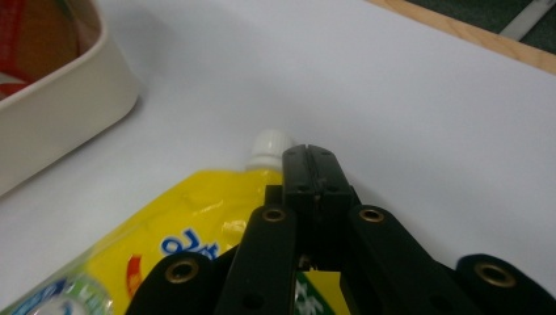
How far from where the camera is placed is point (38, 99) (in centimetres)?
13.0

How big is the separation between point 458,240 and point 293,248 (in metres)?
0.10

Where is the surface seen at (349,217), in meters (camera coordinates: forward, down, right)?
(0.072, 0.015, 0.018)

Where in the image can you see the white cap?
[269, 148]

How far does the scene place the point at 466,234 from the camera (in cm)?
12.6

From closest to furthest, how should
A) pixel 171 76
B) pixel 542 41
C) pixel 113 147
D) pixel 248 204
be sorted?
1. pixel 248 204
2. pixel 113 147
3. pixel 171 76
4. pixel 542 41

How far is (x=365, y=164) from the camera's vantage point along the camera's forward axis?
0.487 ft

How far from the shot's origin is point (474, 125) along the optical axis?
155 millimetres

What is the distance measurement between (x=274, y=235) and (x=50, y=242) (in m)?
0.14

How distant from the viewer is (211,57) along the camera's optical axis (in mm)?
204

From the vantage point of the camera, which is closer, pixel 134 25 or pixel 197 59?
pixel 197 59

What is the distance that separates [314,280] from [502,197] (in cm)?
10.5

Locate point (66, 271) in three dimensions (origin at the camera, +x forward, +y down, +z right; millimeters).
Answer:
(118, 48, -88)

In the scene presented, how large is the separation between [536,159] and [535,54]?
0.307 feet

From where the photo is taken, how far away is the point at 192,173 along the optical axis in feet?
0.51

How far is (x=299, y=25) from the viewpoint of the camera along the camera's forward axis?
21.5cm

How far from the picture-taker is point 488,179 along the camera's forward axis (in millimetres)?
138

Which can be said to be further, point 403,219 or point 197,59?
point 197,59
